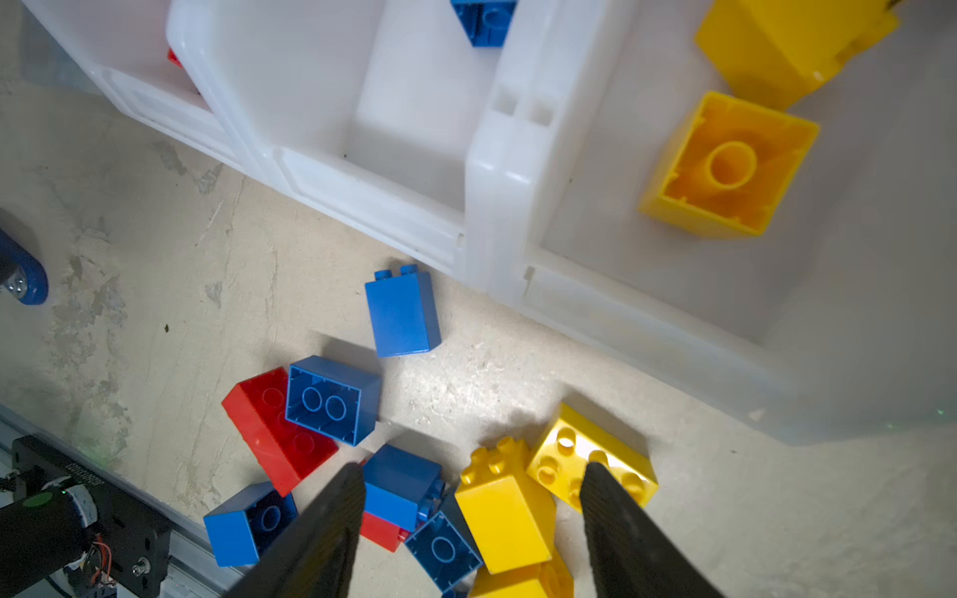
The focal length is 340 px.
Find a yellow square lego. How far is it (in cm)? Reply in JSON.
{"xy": [506, 507], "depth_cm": 15.0}
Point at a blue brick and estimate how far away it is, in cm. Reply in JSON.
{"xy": [400, 297], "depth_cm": 17.3}
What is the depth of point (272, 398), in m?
0.203
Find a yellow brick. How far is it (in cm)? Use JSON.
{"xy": [543, 580], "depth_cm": 15.5}
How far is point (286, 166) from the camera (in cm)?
15.2
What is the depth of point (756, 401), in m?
0.111
